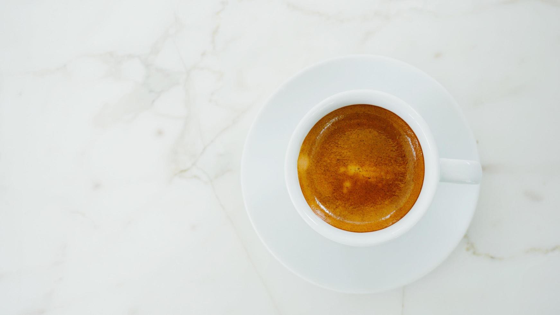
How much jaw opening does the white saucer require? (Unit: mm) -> 120 millimetres
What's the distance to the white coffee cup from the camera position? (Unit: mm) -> 190 millimetres
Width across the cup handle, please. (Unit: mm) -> 10 millimetres
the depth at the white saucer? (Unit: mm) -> 228 millimetres
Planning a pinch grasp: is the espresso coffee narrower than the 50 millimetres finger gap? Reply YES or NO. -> NO
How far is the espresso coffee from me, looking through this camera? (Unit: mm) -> 218 millimetres
